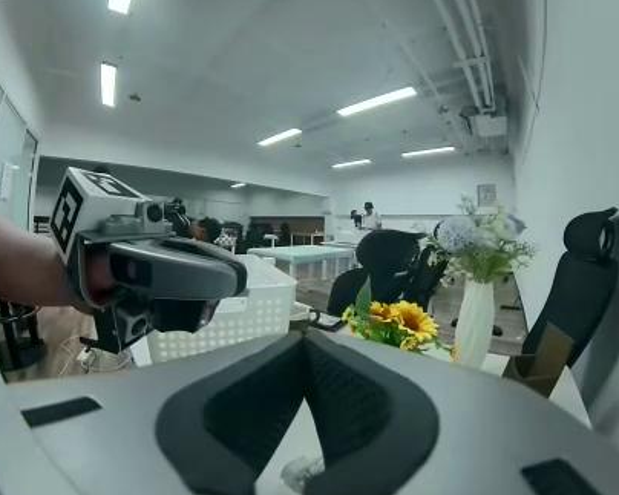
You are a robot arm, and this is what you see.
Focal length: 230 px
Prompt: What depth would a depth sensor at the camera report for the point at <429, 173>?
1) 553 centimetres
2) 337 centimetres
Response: 1

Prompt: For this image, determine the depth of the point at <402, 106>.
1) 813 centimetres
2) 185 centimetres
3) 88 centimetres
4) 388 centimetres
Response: 4

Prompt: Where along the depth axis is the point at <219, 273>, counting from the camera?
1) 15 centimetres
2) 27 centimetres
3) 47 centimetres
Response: 1

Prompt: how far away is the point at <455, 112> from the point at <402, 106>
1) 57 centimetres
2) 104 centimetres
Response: 2

